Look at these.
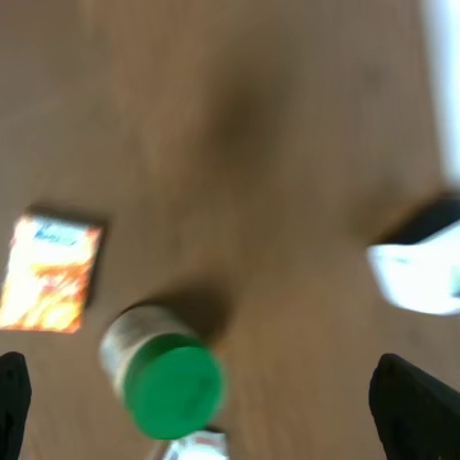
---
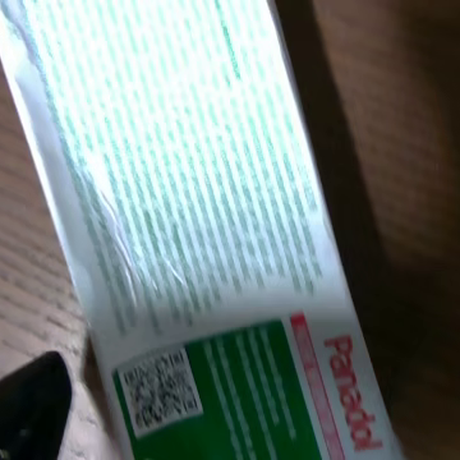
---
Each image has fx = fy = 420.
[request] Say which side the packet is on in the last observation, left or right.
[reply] Left
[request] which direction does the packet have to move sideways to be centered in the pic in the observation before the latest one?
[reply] Right
